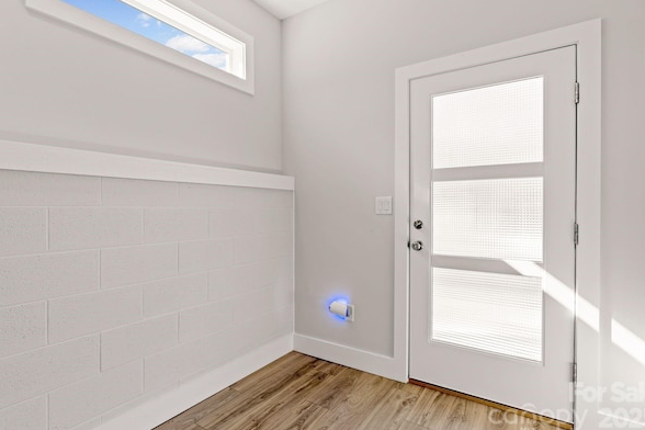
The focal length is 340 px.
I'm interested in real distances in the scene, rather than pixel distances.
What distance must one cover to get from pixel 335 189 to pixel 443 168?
797mm

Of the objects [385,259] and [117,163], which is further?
[385,259]

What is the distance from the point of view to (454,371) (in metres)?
2.02

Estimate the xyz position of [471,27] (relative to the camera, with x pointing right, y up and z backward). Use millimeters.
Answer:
(869, 1093, -1945)

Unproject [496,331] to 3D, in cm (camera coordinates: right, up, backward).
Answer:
(98, -66, -188)

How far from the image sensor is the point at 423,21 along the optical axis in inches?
82.9

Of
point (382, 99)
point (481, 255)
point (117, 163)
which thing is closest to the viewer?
point (117, 163)

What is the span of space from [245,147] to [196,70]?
0.58 m

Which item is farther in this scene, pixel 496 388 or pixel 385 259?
pixel 385 259

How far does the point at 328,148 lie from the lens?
2523mm

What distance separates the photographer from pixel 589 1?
162 centimetres

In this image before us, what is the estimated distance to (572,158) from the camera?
167 cm

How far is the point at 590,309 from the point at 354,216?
4.62 ft

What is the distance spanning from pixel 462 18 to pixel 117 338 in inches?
100

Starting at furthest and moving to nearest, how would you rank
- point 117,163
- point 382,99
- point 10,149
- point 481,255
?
1. point 382,99
2. point 481,255
3. point 117,163
4. point 10,149

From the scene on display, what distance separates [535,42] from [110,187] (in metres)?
2.26

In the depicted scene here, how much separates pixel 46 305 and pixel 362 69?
219 cm

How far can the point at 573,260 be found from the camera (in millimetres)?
1679

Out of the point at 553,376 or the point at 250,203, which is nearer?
the point at 553,376

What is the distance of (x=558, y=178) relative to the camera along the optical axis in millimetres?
1706

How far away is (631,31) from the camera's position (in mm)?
1536

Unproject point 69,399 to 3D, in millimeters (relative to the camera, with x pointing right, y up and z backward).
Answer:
(-1088, -795, -1494)

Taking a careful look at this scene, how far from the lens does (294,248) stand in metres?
2.75
